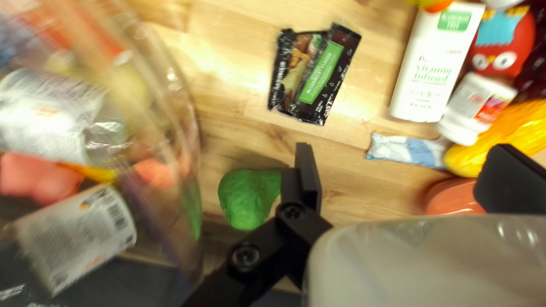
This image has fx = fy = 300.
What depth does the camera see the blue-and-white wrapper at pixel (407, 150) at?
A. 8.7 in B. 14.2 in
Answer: B. 14.2 in
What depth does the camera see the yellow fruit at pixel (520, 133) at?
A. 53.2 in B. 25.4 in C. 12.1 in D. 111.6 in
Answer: C. 12.1 in
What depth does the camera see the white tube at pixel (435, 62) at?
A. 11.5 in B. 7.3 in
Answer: A. 11.5 in
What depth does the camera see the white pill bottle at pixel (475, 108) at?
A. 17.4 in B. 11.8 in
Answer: B. 11.8 in
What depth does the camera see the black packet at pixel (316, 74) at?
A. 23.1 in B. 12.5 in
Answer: B. 12.5 in
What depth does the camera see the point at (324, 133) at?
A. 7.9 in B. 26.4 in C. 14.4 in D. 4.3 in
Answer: C. 14.4 in
